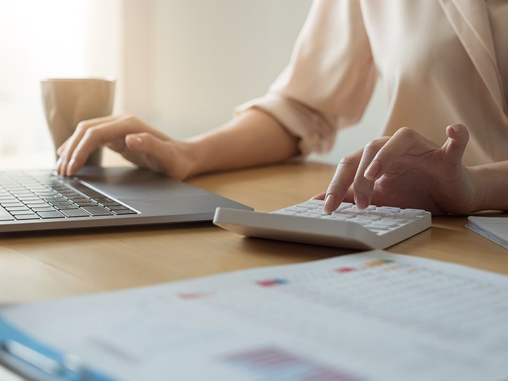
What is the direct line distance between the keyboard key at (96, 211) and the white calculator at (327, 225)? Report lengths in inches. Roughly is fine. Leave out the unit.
8

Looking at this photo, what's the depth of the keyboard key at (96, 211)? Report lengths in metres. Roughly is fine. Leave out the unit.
0.86

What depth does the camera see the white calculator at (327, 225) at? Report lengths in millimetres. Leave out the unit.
761

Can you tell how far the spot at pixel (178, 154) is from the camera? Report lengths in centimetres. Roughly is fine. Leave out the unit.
110

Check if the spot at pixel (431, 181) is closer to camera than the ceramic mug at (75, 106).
Yes

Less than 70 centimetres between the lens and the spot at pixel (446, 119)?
No

